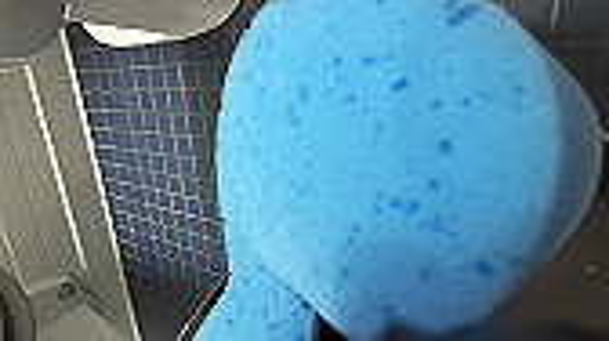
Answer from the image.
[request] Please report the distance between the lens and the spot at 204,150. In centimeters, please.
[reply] 70.5 cm
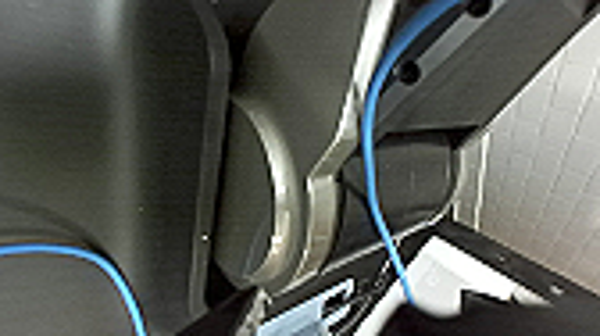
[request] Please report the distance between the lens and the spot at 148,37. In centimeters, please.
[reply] 15.1 cm
